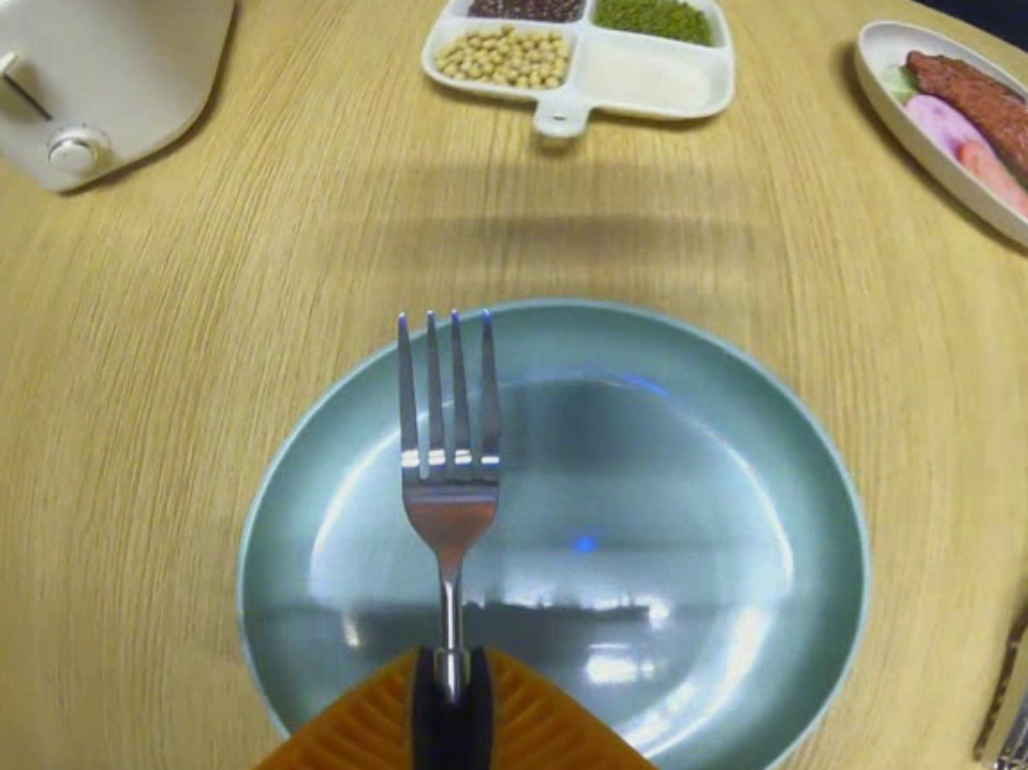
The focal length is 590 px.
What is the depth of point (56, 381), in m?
0.256
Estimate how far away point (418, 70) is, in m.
0.281
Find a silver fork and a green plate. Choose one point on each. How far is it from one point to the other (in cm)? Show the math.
Silver fork: at (451, 505), depth ≈ 14.4 cm
Green plate: at (666, 571), depth ≈ 18.7 cm
Offset in the image plane ≈ 8.2 cm
Depth offset = 18.7 - 14.4 = 4.3 cm
Total distance = √(offset in the image plane² + depth offset²) = √(8.2² + 4.3²) = 9.3 cm
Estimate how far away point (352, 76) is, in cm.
28.7
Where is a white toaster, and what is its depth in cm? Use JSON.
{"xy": [69, 65], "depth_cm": 19.1}
